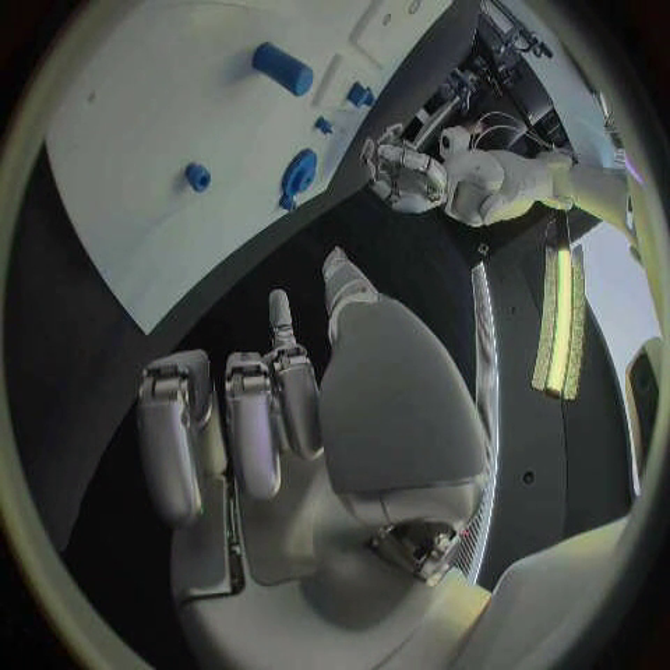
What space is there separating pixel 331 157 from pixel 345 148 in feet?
0.142

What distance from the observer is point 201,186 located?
8.7cm

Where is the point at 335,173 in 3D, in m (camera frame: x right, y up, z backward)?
(0.011, 0.280, -0.354)

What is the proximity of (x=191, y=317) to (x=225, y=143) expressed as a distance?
0.731ft

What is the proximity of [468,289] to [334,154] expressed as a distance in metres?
2.348

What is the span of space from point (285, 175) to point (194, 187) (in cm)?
15.2

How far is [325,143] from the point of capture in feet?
0.725

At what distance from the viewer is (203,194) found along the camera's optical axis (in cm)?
11.3

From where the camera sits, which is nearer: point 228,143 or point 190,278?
point 228,143

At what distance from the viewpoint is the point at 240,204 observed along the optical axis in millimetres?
173

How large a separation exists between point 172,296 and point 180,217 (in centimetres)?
8.8

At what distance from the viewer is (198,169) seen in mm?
80

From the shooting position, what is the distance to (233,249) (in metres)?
0.226

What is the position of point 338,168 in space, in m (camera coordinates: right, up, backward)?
(0.017, 0.282, -0.341)

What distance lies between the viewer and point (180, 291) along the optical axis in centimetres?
17.0

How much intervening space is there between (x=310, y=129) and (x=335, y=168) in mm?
177

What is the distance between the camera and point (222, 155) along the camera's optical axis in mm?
102

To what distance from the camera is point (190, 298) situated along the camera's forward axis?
21.2cm

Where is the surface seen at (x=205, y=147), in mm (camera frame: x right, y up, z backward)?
(-80, 96, -82)
